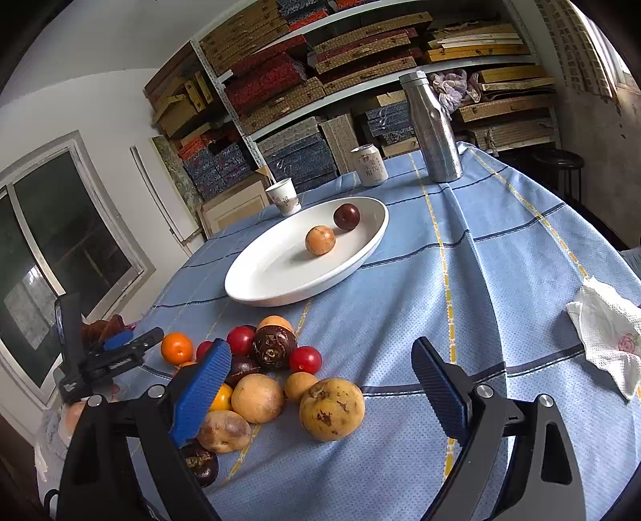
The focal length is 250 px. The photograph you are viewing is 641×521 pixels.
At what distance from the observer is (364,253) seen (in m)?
0.249

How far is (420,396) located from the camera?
0.458 ft

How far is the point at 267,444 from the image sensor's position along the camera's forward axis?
152 mm

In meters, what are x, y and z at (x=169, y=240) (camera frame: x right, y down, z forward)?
(-1.022, -0.221, 1.418)

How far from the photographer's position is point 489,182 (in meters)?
0.309

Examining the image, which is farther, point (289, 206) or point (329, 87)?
point (329, 87)

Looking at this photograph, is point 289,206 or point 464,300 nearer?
point 464,300

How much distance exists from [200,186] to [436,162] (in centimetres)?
173.6

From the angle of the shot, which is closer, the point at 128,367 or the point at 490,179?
the point at 128,367

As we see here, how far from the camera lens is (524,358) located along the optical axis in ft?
0.378

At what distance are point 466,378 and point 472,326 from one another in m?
0.104

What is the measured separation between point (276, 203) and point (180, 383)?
1.840 ft

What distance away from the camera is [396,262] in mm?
270

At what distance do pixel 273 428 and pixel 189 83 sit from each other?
76.25 inches

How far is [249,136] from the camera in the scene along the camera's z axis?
128.9 cm

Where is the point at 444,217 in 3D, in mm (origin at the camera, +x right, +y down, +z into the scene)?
(163, -74, 296)

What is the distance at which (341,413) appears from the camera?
0.126 meters

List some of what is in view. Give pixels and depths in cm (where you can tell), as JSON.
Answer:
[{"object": "window", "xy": [60, 249]}, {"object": "blue checked cloth", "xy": [500, 280], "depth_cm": 17.6}]
